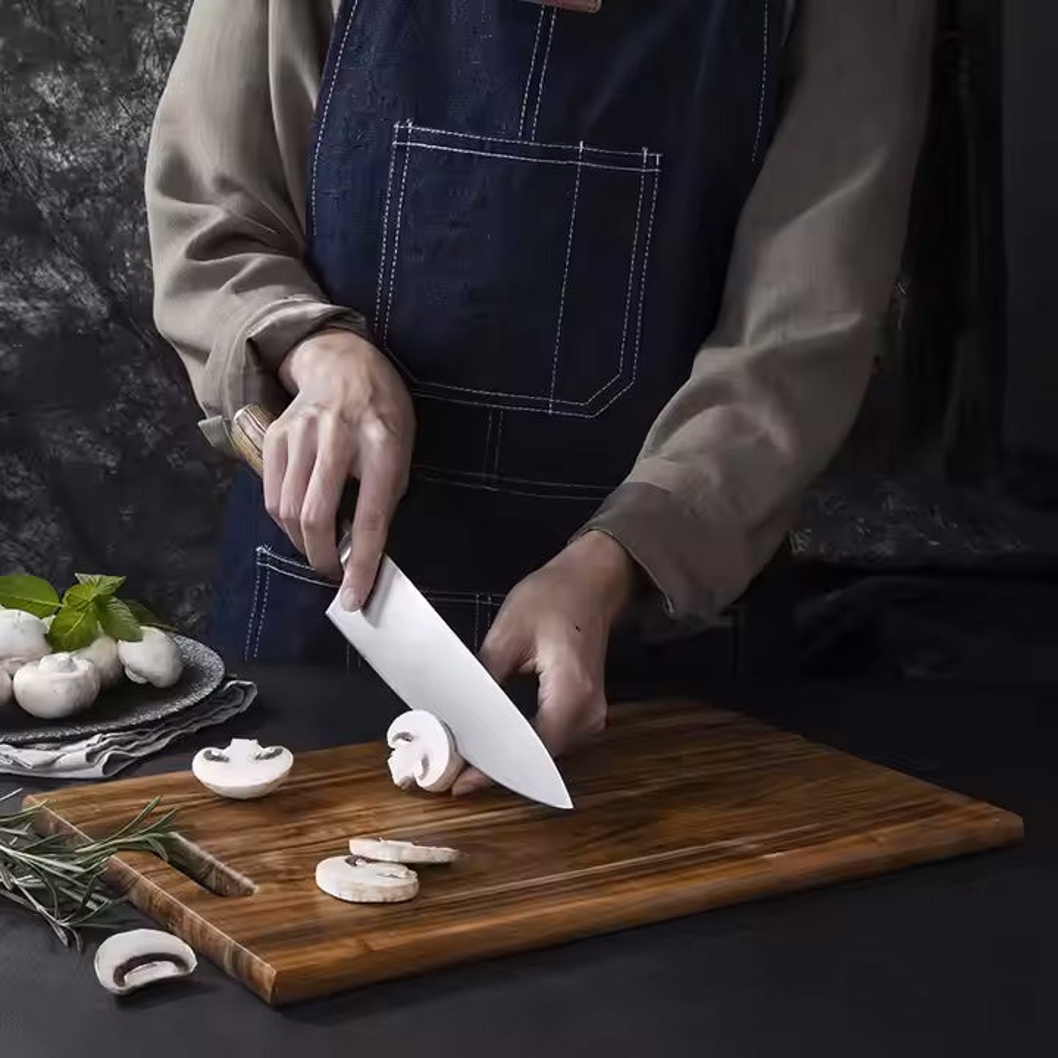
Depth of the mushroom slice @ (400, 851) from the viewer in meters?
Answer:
1.48 metres.
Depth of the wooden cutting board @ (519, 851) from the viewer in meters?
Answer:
1.53 metres.
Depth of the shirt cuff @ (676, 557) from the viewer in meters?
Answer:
1.77 metres.
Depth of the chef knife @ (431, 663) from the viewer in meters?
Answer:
1.67 metres.
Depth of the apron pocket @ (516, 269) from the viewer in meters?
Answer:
1.93 metres.
